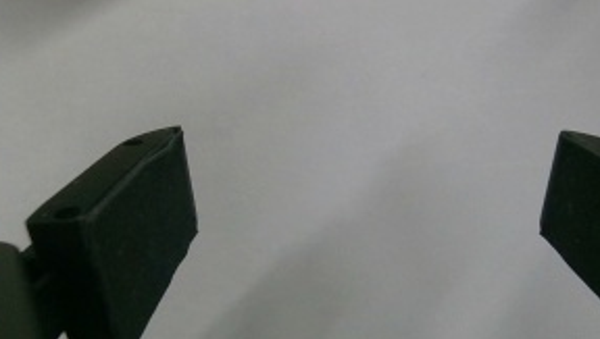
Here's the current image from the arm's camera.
Prompt: Which is the far one, pixel (284, 123) or pixel (144, 211)? Tell me briefly.
Response: Comparing pixel (144, 211) and pixel (284, 123), the more distant object is pixel (284, 123).

Prompt: Out of pixel (313, 69) and pixel (226, 211), which is closer in? Tell me briefly.
Response: Comparing pixel (313, 69) and pixel (226, 211), the smaller distance from the camera belongs to pixel (226, 211).

Prompt: How far back from the lens is pixel (403, 82)? Round it. Tell me briefly.
Response: Measured from the camera, pixel (403, 82) is 7 inches away.

Prompt: How far are pixel (13, 71) and pixel (226, 211) from each other? Round it. Tell me briefly.
Response: Going straight from pixel (13, 71) to pixel (226, 211) covers 4 inches.

Prompt: Can you estimate how far pixel (284, 123) is from pixel (403, 82)? Round it. Tell me briefly.
Response: Pixel (284, 123) lies at a distance from pixel (403, 82) of about 2 inches.

Prompt: What's the distance to pixel (598, 304) from the camera position? Round it. Tell me briefly.
Response: The range from the camera to pixel (598, 304) is 5 inches.

Prompt: How far is pixel (144, 211) away from pixel (313, 69)? Round it. Tell me briefly.
Response: The straight-line distance between pixel (144, 211) and pixel (313, 69) is 5 inches.

